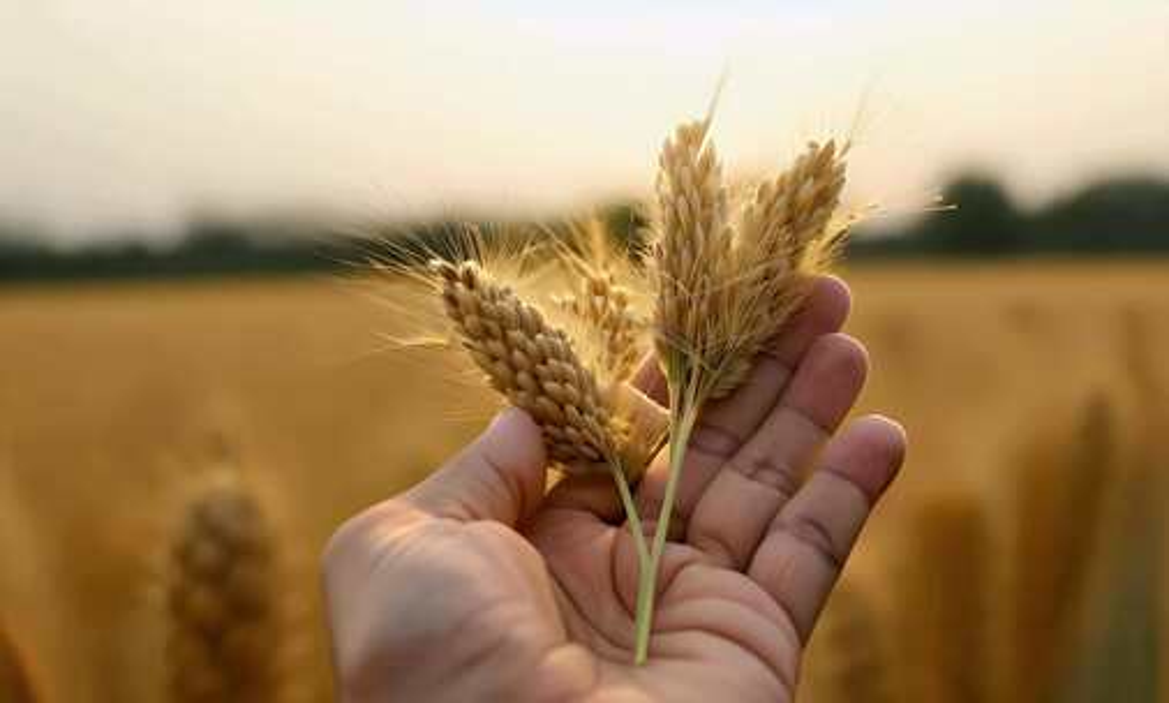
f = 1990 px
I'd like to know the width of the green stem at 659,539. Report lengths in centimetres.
~0.3 centimeters
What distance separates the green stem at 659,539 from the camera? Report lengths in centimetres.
~55.3 centimeters
